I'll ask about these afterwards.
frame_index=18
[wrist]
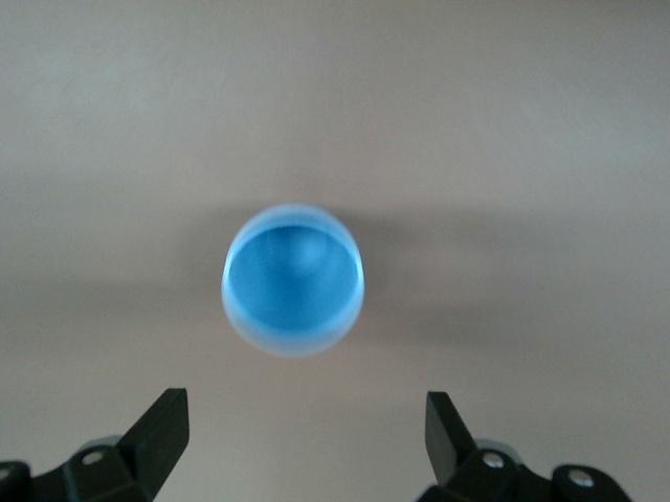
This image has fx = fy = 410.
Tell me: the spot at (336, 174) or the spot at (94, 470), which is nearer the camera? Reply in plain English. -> Of the spot at (336, 174) and the spot at (94, 470), nearest the camera position is the spot at (94, 470).
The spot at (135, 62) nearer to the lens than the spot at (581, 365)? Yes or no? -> Yes
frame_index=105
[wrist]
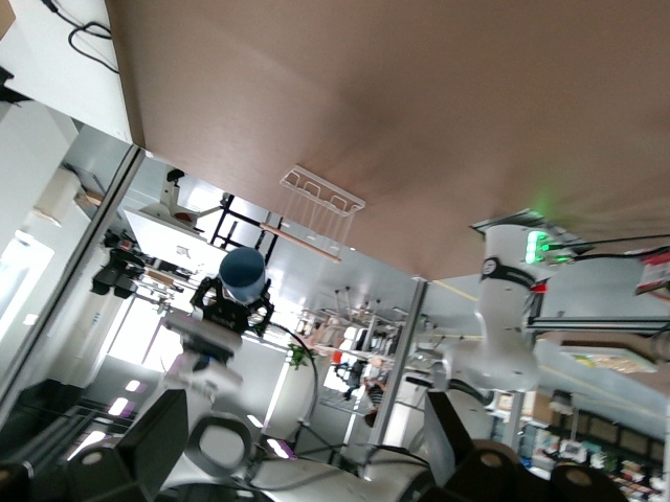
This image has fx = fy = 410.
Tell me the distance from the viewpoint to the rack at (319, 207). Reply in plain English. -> Along the camera's viewing axis, the rack at (319, 207) is 127.7 cm out.
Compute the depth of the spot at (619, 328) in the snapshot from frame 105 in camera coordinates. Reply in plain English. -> By my estimate, the spot at (619, 328) in the snapshot from frame 105 is 148.3 cm from the camera.
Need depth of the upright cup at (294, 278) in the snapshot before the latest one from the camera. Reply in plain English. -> The depth of the upright cup at (294, 278) in the snapshot before the latest one is 31.9 cm.
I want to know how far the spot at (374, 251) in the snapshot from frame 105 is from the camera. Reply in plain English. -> The depth at the spot at (374, 251) in the snapshot from frame 105 is 154.7 cm.
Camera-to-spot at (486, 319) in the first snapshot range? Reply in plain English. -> Looking through the camera, the spot at (486, 319) in the first snapshot is about 33.9 cm away.
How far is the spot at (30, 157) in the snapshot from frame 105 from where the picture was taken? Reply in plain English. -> The estimated depth of the spot at (30, 157) in the snapshot from frame 105 from the camera is 272.2 cm.
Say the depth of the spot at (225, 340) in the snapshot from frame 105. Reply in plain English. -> The depth at the spot at (225, 340) in the snapshot from frame 105 is 49.4 cm.
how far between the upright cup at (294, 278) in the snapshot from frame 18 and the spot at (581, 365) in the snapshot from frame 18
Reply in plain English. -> The real-world distance between the upright cup at (294, 278) in the snapshot from frame 18 and the spot at (581, 365) in the snapshot from frame 18 is approximately 26.3 cm.
